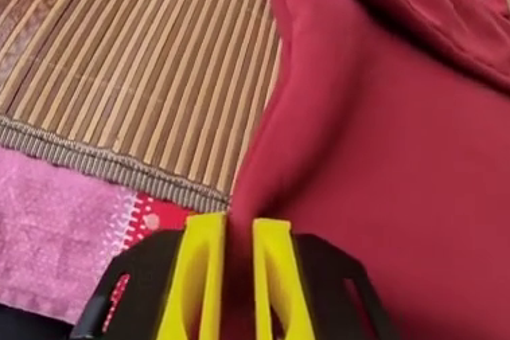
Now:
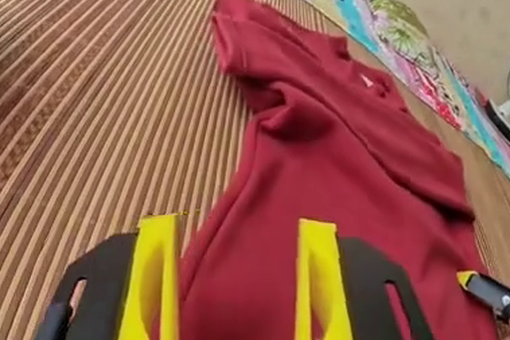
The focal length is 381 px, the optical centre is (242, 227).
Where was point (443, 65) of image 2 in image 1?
out of view
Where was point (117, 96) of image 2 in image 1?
out of view
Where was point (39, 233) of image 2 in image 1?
out of view
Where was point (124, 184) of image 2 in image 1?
out of view
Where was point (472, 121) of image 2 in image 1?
out of view
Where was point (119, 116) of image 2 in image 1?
out of view
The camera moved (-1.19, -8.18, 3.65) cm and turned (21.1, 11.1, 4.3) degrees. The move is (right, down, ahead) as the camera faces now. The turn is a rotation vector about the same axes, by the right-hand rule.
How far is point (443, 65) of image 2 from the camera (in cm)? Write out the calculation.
Same point in image 1: out of view, so can't triangulate
Depth by eye ~ 156.0 cm
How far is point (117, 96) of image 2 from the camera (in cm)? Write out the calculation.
Same point in image 1: out of view, so can't triangulate
Depth by eye ~ 34.2 cm
